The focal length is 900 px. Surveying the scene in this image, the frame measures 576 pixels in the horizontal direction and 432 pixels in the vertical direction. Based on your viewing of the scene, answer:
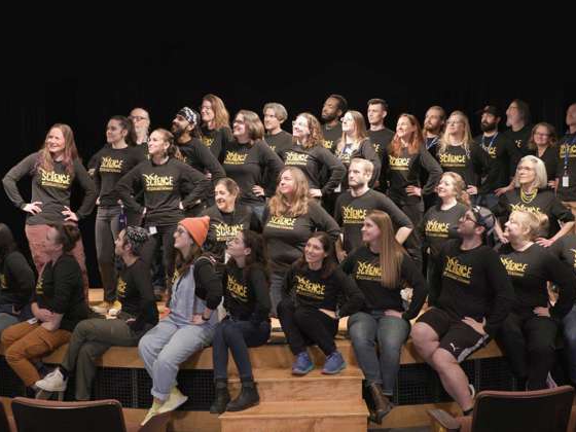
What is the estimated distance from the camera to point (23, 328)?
5.38 meters

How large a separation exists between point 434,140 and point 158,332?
2.97 metres

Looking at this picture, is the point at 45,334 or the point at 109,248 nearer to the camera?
the point at 45,334

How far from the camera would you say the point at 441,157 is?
6.92 metres

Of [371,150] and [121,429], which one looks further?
[371,150]

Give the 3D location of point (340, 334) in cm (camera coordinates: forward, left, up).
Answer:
(570, -34, -75)

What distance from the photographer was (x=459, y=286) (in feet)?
17.2

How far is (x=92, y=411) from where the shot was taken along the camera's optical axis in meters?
3.74

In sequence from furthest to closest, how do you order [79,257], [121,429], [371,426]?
[79,257] → [371,426] → [121,429]

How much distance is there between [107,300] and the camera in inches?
266

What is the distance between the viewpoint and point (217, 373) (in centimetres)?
507

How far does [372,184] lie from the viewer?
6575 mm

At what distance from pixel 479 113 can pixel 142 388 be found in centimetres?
402

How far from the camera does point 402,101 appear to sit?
26.2ft

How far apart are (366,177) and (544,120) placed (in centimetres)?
246

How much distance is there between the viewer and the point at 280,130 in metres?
7.13

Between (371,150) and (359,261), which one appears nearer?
(359,261)

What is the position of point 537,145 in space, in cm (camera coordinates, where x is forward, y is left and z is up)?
(698, -194, 55)

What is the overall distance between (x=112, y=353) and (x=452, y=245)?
6.87ft

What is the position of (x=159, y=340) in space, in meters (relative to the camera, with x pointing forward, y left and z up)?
(5.15, 0.73, -0.71)

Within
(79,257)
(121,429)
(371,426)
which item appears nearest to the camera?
(121,429)

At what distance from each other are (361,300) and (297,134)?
6.29 feet

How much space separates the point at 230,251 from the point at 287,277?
0.40 meters
